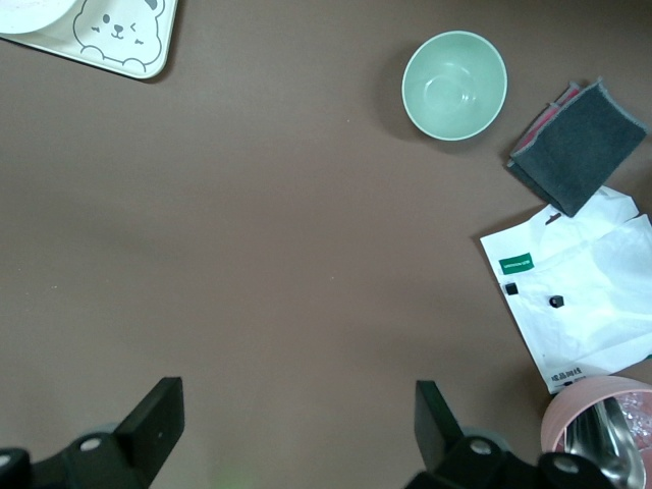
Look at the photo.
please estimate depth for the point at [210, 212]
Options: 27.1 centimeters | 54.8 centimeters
54.8 centimeters
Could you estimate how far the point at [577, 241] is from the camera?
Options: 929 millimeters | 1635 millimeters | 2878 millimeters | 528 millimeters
528 millimeters
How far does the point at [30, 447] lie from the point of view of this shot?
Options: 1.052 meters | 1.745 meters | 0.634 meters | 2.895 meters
0.634 meters
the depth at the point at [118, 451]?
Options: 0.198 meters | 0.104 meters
0.104 meters
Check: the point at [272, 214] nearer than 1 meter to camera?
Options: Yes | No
Yes
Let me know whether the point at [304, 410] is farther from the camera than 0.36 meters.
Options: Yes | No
Yes
